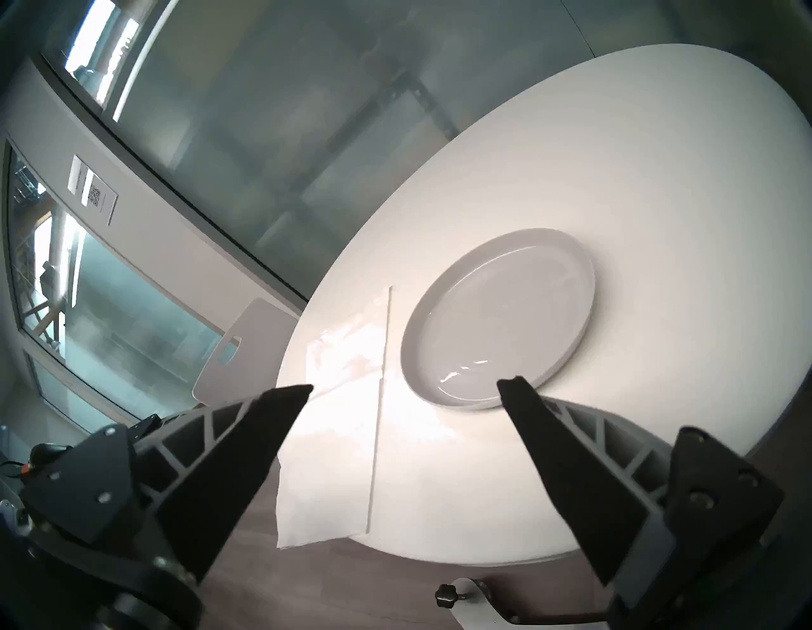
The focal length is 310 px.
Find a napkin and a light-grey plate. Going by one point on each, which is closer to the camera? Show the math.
Napkin: at (343, 439), depth ≈ 31.0 cm
Light-grey plate: at (501, 317), depth ≈ 26.5 cm
Compare the depths: 26.5 < 31.0
Answer: light-grey plate
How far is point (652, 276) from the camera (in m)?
0.19
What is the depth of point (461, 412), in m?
0.23
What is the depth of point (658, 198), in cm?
22.0
